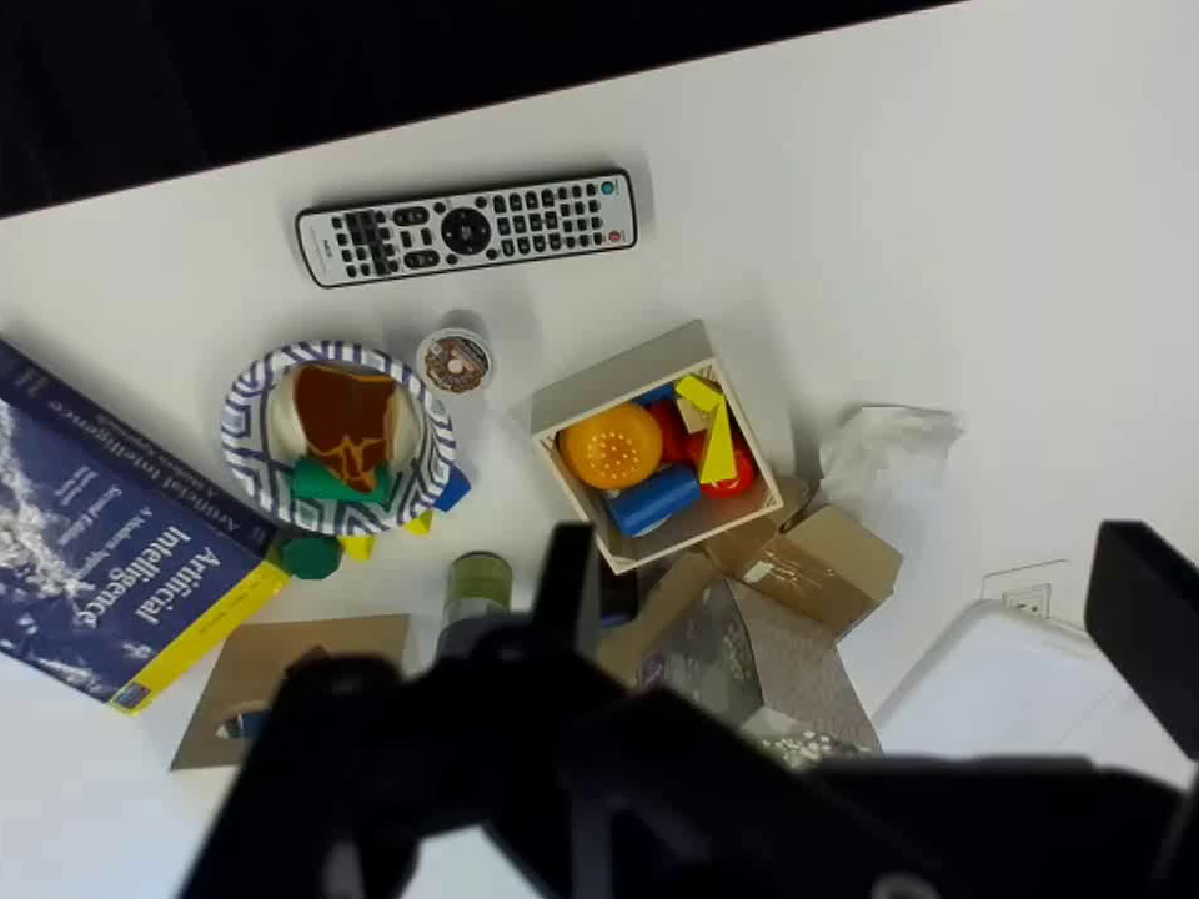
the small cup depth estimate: 23.0 inches
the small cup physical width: 1.9 inches
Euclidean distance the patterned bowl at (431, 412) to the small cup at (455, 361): 1.6 inches
